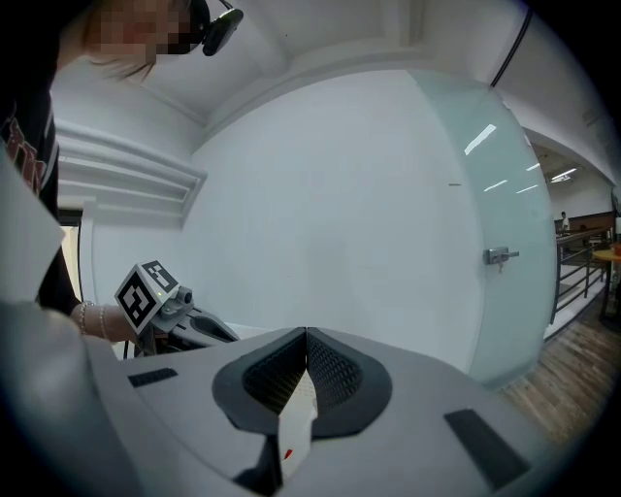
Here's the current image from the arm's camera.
what is distance of the point at <202, 149> to the camera 43.2 in
what is distance of the point at <391, 255> to the camera 27.1 in
what is distance of the point at <279, 222> to the camera 34.3 in
what is distance of the point at <277, 264> to the camera 34.8 in
